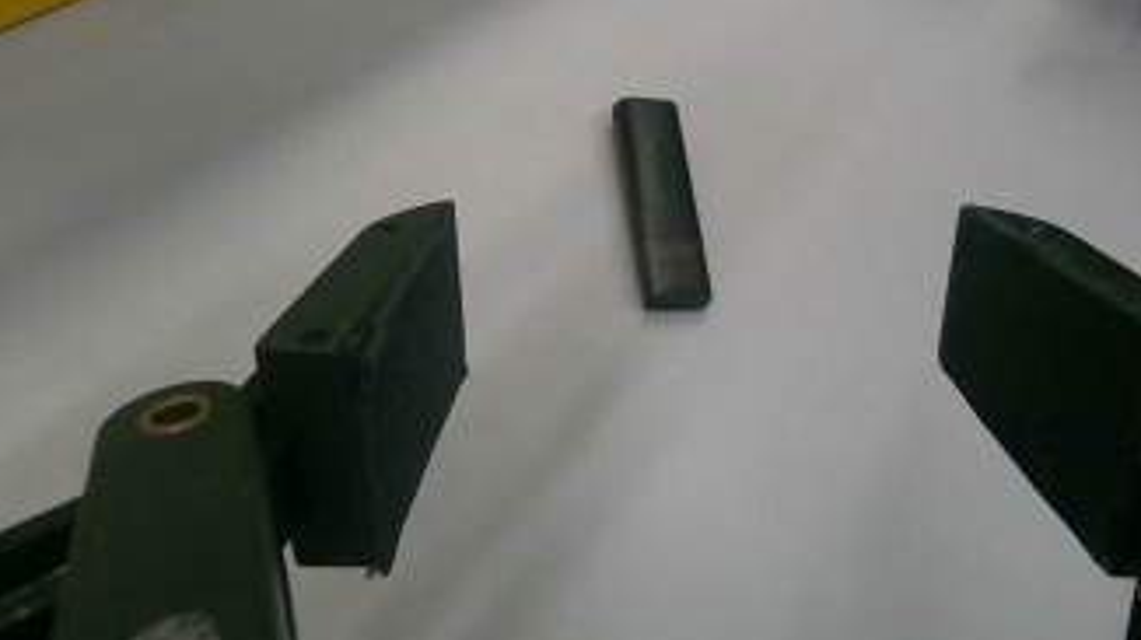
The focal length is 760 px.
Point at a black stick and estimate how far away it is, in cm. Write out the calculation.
Position in the image: (663, 201)
Edges: (626, 210), (695, 198)
Apparent size = √((695 - 626)² + (210 - 198)²) = 70 px
Real size ≈ 1.8 cm
Depth = focal length · real size / apparent size = 760 · 1.8 / 70 = 19.5 cm
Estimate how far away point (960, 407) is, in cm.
18.9
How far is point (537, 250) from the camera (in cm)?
18.4
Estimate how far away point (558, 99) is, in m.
0.214
